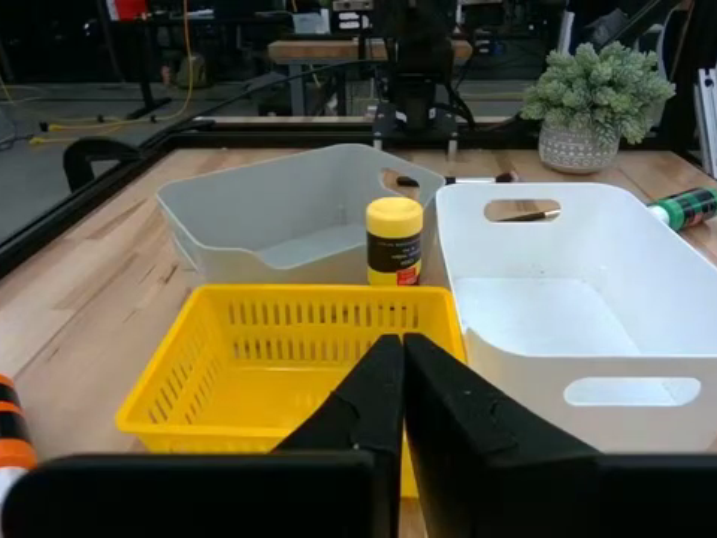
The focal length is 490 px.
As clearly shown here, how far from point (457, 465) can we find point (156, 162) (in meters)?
0.714

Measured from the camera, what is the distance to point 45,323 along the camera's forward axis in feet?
1.194

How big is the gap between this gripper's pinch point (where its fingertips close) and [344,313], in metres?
0.185

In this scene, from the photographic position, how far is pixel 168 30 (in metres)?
4.395

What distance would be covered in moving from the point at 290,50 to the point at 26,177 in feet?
8.005

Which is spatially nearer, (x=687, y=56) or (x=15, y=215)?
(x=687, y=56)

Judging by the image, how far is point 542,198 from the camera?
0.363m

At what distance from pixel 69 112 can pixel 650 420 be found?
5210mm

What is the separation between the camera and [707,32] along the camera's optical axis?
601 millimetres

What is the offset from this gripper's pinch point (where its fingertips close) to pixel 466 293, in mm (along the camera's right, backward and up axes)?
(73, -268, 1)

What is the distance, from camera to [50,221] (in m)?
0.492

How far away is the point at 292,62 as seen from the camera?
1967 millimetres

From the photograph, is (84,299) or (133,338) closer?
(133,338)

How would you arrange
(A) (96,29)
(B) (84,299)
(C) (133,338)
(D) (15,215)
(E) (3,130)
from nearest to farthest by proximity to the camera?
(C) (133,338) < (B) (84,299) < (D) (15,215) < (E) (3,130) < (A) (96,29)

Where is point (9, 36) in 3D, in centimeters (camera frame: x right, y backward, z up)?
(-317.6, -441.0, 211.5)

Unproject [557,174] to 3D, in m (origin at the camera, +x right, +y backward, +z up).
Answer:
(0.250, -0.603, 0.119)

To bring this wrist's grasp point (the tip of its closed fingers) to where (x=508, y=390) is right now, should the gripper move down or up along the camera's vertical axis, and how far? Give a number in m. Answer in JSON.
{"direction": "down", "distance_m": 0.034}

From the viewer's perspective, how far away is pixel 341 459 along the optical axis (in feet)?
0.115

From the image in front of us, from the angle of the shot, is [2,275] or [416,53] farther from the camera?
[416,53]

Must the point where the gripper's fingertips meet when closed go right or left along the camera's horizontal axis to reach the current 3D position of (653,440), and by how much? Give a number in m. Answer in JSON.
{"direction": "right", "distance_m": 0.128}

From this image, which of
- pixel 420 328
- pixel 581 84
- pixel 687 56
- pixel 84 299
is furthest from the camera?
pixel 687 56

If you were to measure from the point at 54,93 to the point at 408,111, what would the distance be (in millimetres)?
5153

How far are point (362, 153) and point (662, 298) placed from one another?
0.272 metres

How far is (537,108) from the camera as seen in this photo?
58.1 cm

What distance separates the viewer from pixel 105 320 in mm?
366

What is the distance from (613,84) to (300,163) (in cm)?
36.3

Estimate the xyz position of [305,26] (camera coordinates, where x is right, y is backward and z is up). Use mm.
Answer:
(-236, -2165, 1084)
